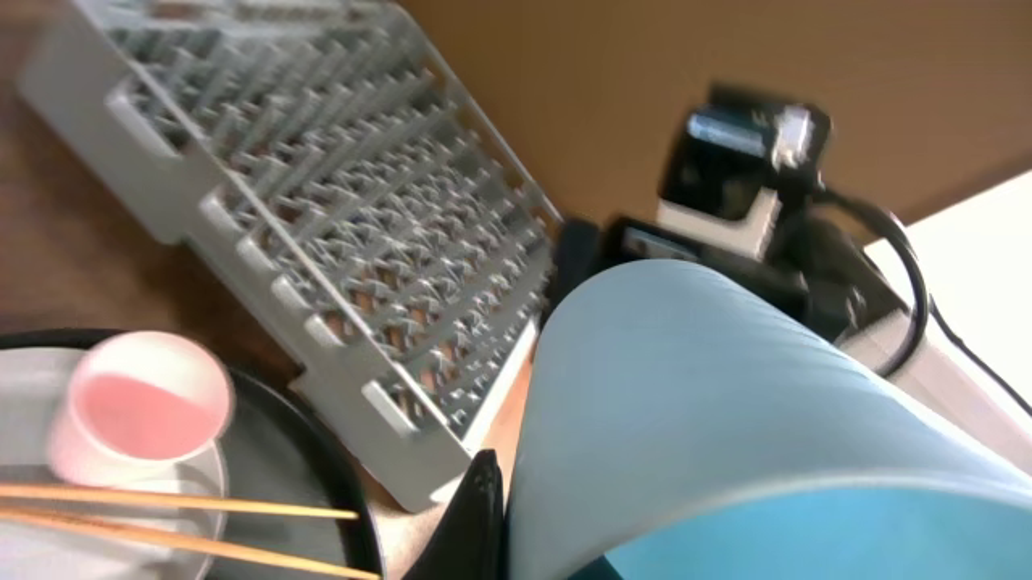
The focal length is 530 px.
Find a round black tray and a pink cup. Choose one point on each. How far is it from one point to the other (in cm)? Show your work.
Round black tray: pixel (287, 464), depth ≈ 41.4 cm
Pink cup: pixel (145, 411), depth ≈ 28.7 cm
Difference in the image plane ≈ 7.5 cm
Depth difference = 41.4 - 28.7 = 12.7 cm
Straight-line distance = sqrt(difference in the image plane^2 + depth difference^2) = sqrt(7.5^2 + 12.7^2) = 14.7 cm
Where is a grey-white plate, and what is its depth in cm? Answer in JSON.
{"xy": [49, 555], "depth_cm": 28.7}
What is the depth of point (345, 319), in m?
0.414
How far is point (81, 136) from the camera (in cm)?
40.0
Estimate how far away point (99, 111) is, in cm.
38.7
